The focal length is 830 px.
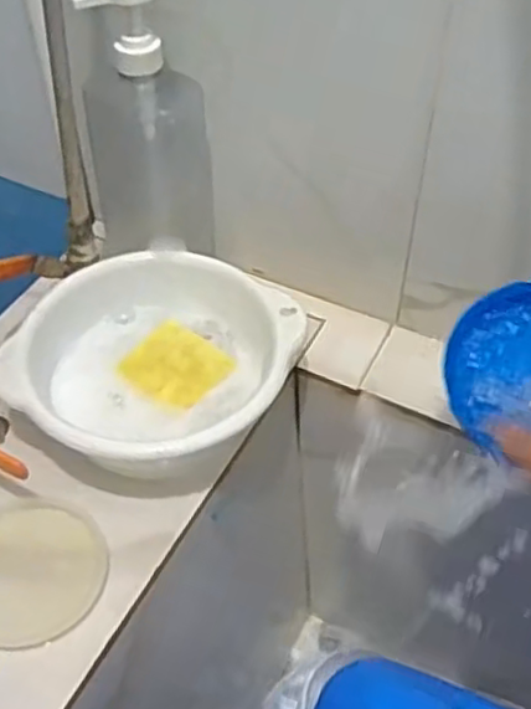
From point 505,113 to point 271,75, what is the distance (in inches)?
7.07

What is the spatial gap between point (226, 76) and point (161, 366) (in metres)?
0.236

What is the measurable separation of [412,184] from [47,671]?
436 mm

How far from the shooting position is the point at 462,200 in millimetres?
628

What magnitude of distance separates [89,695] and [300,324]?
30.1cm

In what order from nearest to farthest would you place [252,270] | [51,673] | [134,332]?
[51,673], [134,332], [252,270]

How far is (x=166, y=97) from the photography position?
643mm

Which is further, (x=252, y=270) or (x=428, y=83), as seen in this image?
(x=252, y=270)

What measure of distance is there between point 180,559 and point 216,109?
14.06 inches

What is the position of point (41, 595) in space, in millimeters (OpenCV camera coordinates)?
(-157, 168, 576)

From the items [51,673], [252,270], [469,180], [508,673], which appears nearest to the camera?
[51,673]

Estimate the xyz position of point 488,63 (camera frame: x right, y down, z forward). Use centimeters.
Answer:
(14.7, -19.2, 55.0)

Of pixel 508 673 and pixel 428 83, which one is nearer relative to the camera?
pixel 428 83

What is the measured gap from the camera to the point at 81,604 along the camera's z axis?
1.875 feet

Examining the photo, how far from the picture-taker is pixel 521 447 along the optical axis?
1.549ft

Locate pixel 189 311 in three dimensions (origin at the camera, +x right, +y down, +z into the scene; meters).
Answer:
(-0.066, -0.038, 0.712)

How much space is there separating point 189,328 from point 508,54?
1.069 ft

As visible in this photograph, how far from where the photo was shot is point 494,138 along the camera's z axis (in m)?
0.583

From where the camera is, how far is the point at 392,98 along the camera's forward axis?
1.977 feet

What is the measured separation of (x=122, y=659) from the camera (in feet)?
1.884

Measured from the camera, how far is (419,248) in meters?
0.679

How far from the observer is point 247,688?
904 mm

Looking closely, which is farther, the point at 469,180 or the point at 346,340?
the point at 346,340
